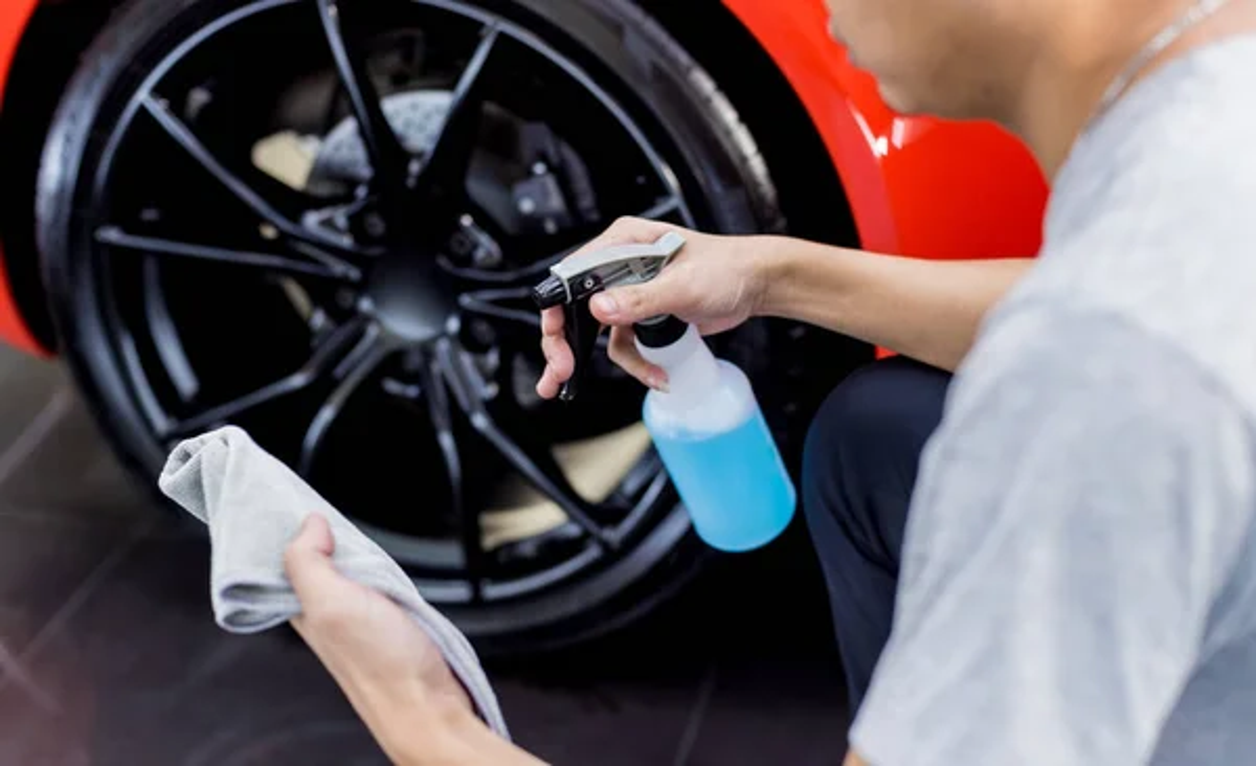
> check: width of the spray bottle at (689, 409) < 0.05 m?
no
